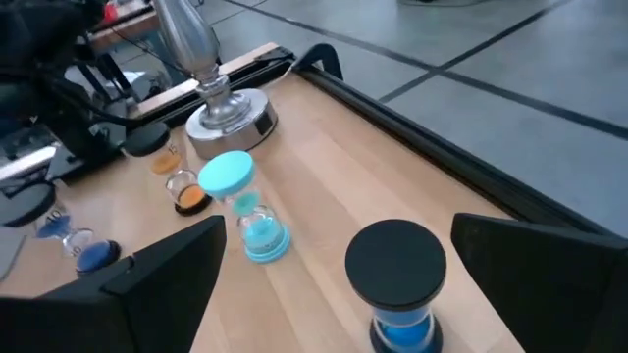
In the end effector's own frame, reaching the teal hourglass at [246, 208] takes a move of 0.065 metres to the left, 0.061 metres down and 0.139 metres forward.
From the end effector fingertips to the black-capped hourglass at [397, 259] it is 0.053 metres.
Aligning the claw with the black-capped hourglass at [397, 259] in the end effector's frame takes 0.029 metres to the right and 0.033 metres down.
